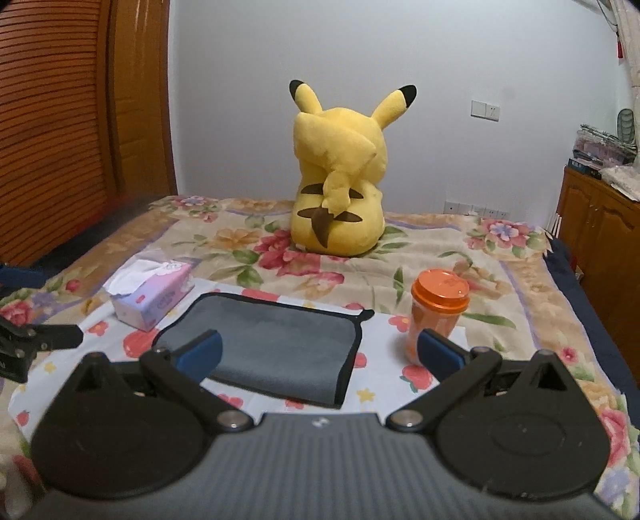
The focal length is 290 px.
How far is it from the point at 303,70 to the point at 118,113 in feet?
3.607

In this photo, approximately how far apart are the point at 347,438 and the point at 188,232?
35.46 inches

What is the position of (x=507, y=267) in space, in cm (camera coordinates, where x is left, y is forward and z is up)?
(-51.5, 70.8, -1.5)

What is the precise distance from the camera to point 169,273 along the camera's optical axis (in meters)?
0.509

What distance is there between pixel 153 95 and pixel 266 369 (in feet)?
6.300

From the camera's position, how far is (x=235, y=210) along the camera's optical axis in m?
1.001

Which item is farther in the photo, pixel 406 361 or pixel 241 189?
pixel 241 189

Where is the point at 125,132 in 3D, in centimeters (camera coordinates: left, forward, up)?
(115.8, 134.4, 76.5)

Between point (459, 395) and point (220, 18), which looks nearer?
point (459, 395)

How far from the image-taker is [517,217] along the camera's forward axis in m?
1.539

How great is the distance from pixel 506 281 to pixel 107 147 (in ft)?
4.283

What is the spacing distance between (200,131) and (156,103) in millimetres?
383

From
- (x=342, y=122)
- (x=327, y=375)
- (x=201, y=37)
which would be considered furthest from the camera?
(x=201, y=37)

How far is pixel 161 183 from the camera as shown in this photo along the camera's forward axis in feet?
5.777

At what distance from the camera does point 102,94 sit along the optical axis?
67.5 centimetres

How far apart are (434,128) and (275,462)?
170.8cm

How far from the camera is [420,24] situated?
1.148 metres

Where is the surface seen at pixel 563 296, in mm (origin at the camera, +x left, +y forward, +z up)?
(-627, 576, -90)

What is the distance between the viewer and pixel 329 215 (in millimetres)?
664

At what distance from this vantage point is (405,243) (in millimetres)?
798

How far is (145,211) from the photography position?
90.0 centimetres

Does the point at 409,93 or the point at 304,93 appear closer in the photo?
the point at 409,93

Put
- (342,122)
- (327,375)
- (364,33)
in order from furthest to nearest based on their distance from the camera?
1. (364,33)
2. (342,122)
3. (327,375)
